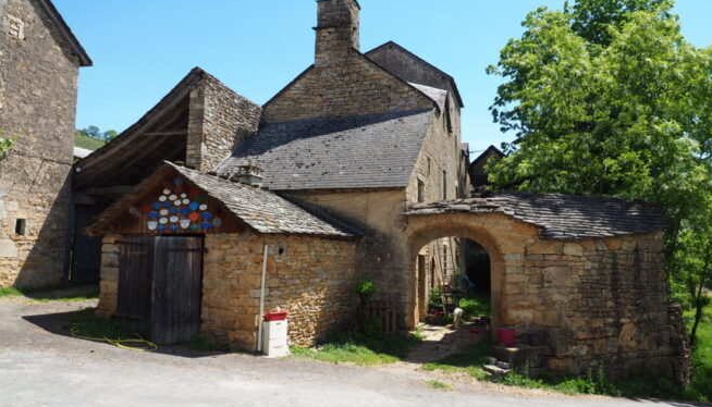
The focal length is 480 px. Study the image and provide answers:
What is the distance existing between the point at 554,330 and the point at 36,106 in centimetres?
1472

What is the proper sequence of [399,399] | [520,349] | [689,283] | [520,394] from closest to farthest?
[399,399], [520,394], [520,349], [689,283]

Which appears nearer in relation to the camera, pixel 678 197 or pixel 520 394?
pixel 520 394

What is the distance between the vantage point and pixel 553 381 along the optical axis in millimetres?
9106

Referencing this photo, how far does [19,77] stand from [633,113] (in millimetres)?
16648

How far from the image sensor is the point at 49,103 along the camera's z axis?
46.7 feet

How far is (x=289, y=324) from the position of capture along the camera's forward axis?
31.9 ft

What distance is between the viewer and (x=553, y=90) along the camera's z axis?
13.7m

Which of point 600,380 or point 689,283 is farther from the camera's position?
point 689,283

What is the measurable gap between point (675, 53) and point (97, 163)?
1671 centimetres

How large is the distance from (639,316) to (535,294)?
7.80ft

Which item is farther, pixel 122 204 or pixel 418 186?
pixel 418 186

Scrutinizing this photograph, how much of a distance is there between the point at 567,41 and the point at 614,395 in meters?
10.3

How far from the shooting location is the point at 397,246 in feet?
39.6

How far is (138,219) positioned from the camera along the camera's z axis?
1024 cm

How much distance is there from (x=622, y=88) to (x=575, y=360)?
25.6 ft

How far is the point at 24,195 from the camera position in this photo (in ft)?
44.3

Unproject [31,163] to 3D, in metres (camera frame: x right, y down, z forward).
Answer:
(-9.10, -1.11, 13.65)

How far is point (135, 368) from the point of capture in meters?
7.14

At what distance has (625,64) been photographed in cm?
1322

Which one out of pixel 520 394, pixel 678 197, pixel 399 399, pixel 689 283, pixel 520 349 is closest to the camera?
pixel 399 399

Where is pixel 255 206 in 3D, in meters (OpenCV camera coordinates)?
(-2.07, 0.06, 9.97)

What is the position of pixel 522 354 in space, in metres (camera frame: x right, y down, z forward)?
(3.19, 2.90, 9.26)
